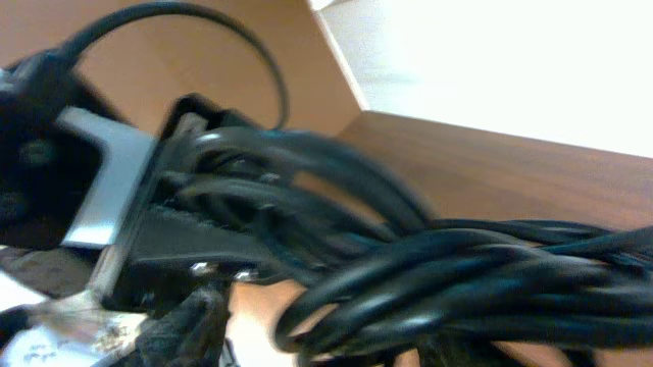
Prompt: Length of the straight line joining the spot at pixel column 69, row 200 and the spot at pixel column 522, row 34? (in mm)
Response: 669 mm

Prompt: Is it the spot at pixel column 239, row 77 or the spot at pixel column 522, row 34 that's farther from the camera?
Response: the spot at pixel column 239, row 77

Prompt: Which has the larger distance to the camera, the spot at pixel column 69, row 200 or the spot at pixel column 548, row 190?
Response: the spot at pixel column 548, row 190

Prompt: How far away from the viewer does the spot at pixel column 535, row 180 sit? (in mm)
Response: 611 mm

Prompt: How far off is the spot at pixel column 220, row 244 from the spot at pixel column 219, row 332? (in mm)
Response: 36 mm

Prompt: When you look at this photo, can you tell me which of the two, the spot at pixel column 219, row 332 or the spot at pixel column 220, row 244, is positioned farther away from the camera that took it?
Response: the spot at pixel column 220, row 244

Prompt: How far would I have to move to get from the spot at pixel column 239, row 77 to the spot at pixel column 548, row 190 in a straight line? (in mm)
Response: 759 mm

